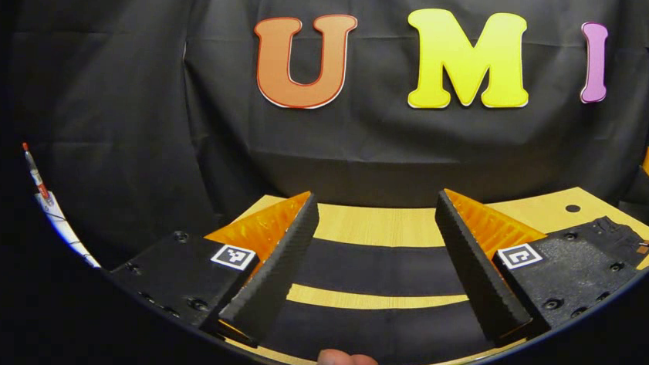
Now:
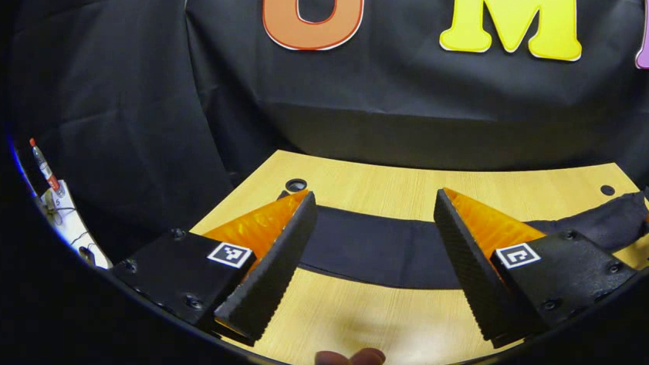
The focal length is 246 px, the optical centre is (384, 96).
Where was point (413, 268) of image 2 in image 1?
[402, 284]
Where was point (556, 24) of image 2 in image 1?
[503, 78]
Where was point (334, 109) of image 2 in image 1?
[319, 158]
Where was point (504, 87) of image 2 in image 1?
[463, 134]
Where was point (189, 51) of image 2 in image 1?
[185, 97]
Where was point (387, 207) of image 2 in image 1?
[371, 240]
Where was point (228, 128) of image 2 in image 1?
[216, 174]
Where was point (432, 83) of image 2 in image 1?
[403, 134]
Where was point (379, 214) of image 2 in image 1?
[365, 245]
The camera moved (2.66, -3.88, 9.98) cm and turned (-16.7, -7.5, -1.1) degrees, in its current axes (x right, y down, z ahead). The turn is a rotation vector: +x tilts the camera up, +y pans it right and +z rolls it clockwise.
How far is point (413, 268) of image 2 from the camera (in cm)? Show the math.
In image 1: (402, 284)
Lens distortion: too large to triangulate
Depth by eye ≈ 29.7 cm
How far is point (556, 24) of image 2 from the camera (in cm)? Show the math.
In image 1: (503, 78)
Lens distortion: too large to triangulate
Depth by eye ≈ 42.6 cm
